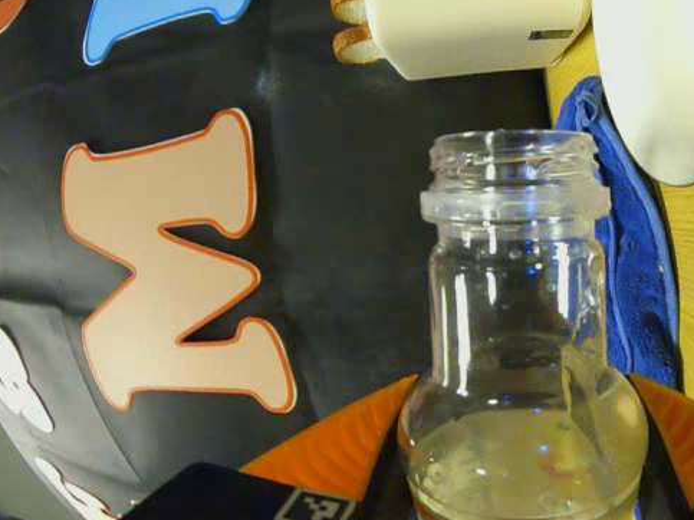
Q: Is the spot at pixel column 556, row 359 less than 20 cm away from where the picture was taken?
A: yes
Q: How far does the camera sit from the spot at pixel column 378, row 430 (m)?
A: roughly 0.110 m
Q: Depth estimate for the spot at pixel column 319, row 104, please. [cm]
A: roughly 46.1 cm
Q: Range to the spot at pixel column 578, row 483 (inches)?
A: roughly 3.1 in
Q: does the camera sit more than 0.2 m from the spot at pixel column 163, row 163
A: yes
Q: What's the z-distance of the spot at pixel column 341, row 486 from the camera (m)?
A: roughly 0.088 m
